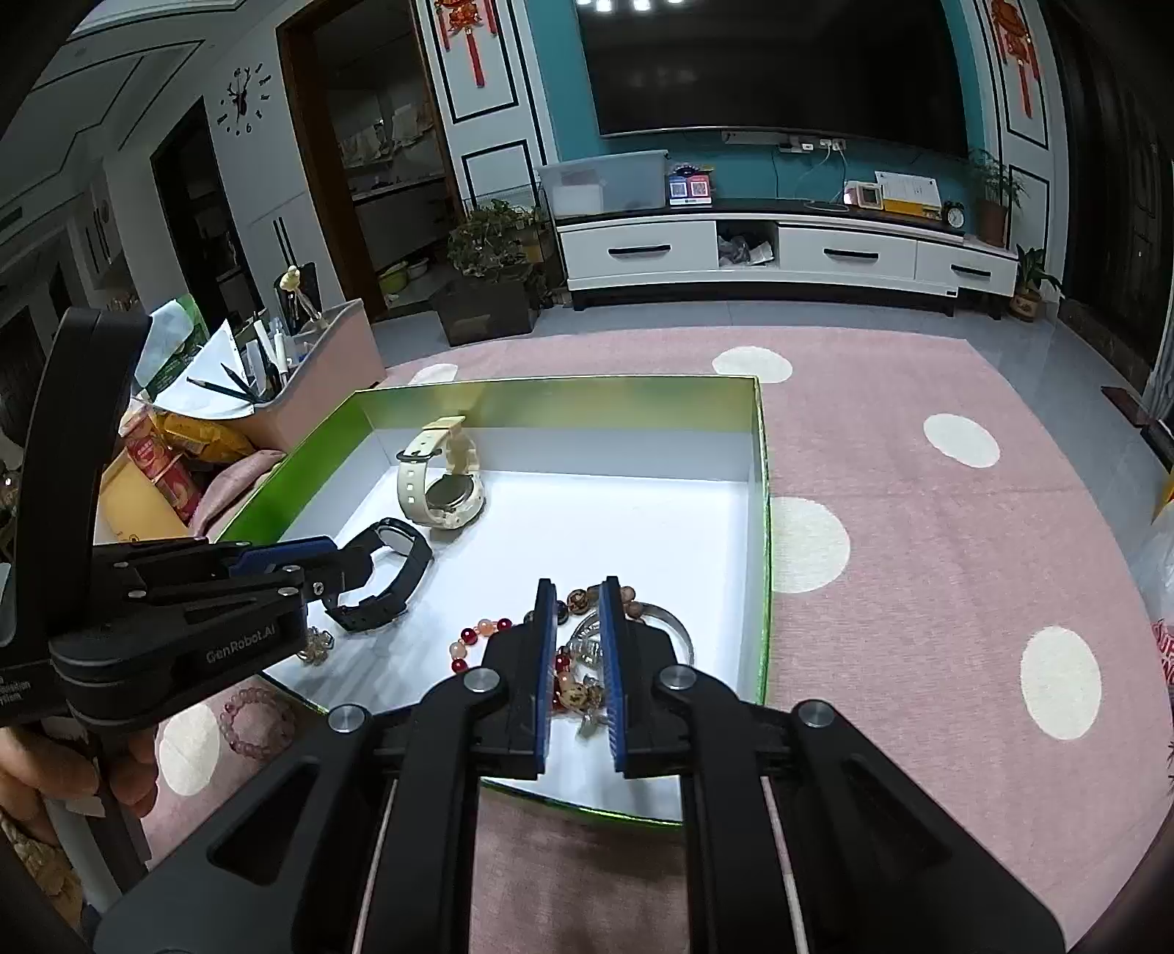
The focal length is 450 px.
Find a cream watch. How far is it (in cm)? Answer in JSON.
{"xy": [454, 498], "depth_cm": 27.2}
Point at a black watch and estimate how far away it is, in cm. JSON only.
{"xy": [376, 610], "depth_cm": 21.9}
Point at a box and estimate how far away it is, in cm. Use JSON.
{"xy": [629, 180], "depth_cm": 141.0}
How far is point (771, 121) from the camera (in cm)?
127.4
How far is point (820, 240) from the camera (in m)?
1.352
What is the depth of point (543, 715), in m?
0.074
